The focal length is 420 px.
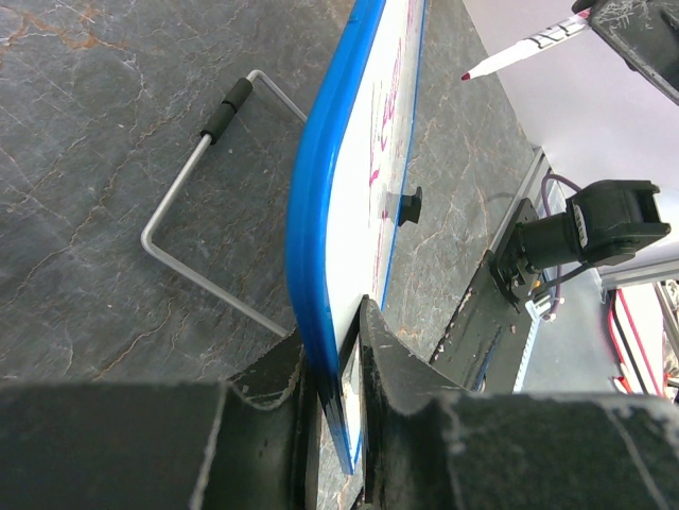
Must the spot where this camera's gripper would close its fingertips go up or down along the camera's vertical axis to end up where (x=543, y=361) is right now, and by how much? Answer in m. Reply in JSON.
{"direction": "down", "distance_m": 0.111}

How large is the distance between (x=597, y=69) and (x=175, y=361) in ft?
2.39

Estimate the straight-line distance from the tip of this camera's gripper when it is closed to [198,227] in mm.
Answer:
115

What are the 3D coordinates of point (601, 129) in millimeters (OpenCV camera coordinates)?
(419, -208, 677)

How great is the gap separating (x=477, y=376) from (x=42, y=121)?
1.233 feet

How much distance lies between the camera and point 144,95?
0.22m

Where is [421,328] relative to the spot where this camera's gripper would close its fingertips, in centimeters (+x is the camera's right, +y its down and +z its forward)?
(6.6, 4.2, 20.2)

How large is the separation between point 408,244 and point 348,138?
0.30 m

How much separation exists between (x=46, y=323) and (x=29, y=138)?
0.266 feet

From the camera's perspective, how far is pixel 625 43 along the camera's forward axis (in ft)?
0.73

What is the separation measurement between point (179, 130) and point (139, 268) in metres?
0.08

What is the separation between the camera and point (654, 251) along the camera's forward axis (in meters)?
0.74

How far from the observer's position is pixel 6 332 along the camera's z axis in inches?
6.20

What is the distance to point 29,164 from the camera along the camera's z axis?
17.7cm

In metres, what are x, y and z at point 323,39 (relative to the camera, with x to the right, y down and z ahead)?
(-0.020, -0.186, 0.357)

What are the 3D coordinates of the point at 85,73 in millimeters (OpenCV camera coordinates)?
(-129, -90, 204)

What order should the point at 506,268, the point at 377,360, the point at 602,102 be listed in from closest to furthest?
the point at 377,360, the point at 506,268, the point at 602,102

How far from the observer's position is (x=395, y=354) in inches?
3.79

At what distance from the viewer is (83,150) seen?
0.19 metres

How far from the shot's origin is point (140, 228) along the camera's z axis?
20.4cm

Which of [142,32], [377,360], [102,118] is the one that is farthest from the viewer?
[142,32]

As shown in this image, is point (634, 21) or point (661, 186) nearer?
point (634, 21)

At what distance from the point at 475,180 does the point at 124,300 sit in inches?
16.93

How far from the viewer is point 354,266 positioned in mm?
111

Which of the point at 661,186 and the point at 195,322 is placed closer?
the point at 195,322

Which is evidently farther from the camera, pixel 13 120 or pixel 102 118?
pixel 102 118

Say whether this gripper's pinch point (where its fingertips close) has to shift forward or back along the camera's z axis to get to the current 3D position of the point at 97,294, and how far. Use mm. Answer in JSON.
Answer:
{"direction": "forward", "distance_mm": 33}
